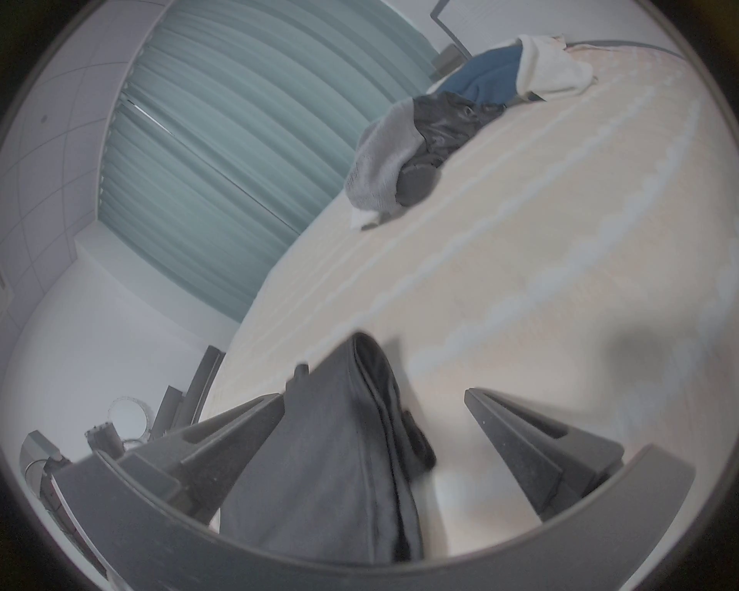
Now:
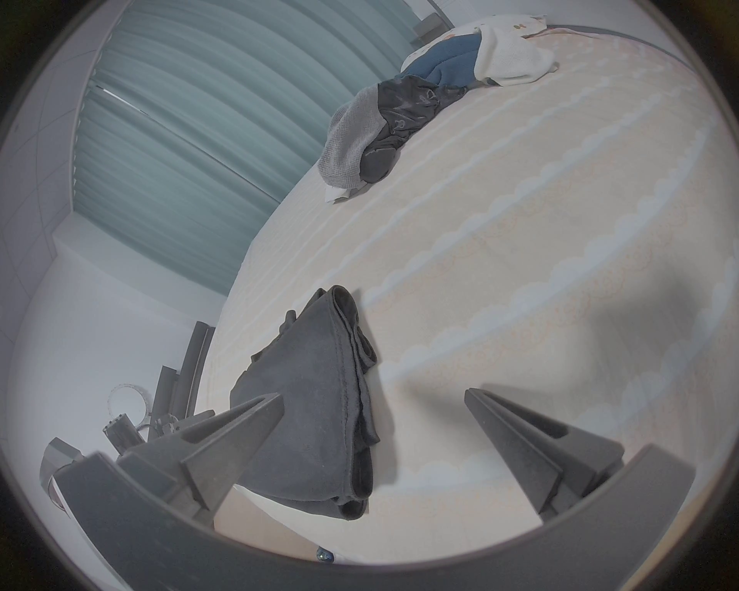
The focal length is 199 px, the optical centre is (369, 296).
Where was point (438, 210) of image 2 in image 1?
[520, 234]
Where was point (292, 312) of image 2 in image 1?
[304, 365]
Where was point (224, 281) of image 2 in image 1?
[239, 307]
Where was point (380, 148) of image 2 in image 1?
[420, 165]
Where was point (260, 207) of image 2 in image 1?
[280, 238]
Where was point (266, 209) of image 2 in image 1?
[286, 239]
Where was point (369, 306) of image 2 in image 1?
[425, 377]
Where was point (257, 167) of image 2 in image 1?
[280, 197]
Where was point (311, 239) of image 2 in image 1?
[333, 271]
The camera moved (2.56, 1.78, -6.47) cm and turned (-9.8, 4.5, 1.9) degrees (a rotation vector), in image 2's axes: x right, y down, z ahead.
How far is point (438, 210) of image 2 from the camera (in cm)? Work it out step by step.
Same point in image 1: (520, 234)
Lens distortion: too large to triangulate
Depth by eye ≈ 17.5 cm
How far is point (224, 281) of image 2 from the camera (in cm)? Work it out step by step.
Same point in image 1: (239, 307)
Lens distortion: too large to triangulate
Depth by eye ≈ 210.2 cm
